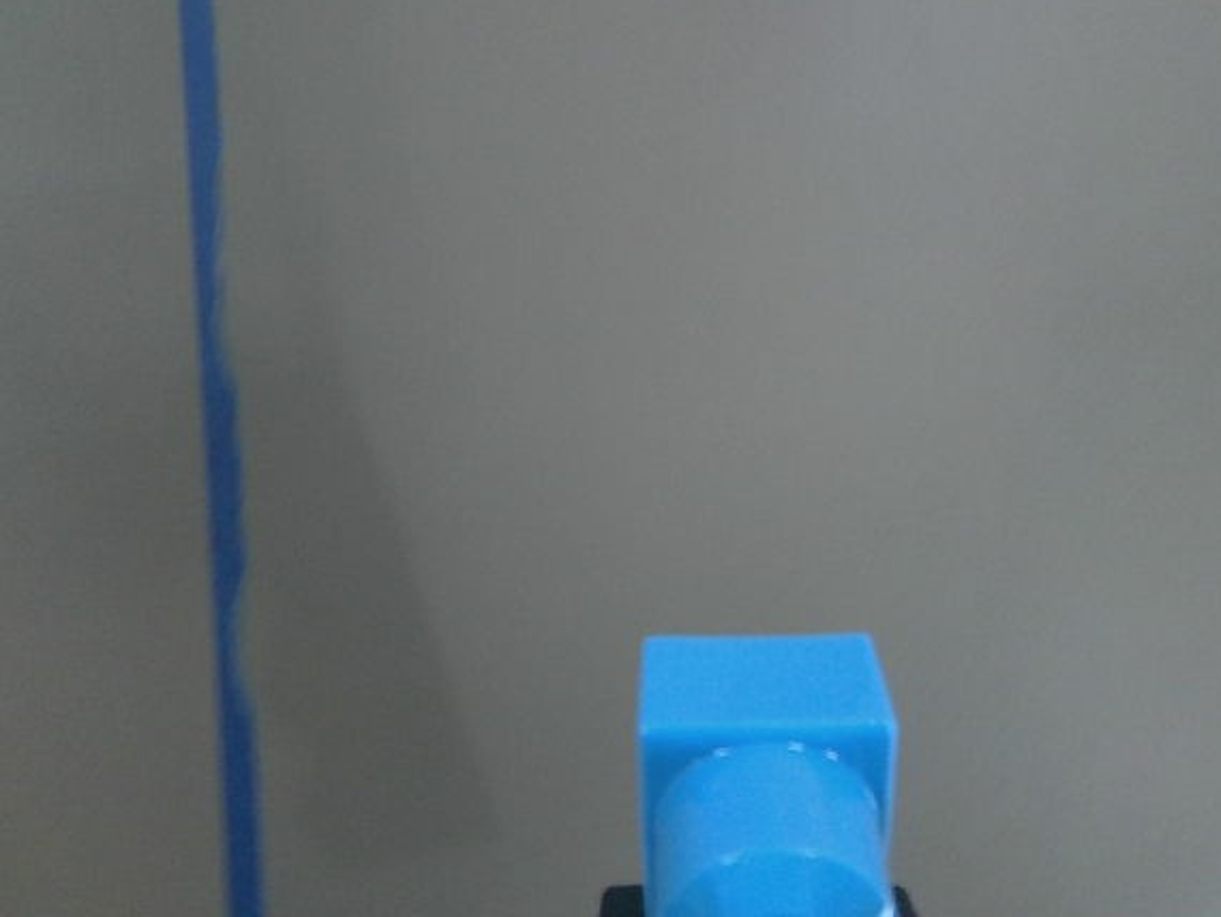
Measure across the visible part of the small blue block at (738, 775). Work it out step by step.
Real size ≈ 3.6 cm
Endpoints: (643, 775), (894, 775)
Size in the image = 894 − 643 = 251 px
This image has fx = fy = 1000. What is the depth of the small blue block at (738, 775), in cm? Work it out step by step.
Depth = focal length × real size ÷ size in the image = 1000 × 3.6 ÷ 251 = 14.3 cm
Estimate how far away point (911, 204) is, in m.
0.332
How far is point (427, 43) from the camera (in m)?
0.312
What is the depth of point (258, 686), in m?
0.297
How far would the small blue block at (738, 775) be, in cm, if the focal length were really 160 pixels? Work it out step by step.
Depth = focal length × real size ÷ size in the image = 160 × 3.6 ÷ 251 = 2.3 cm
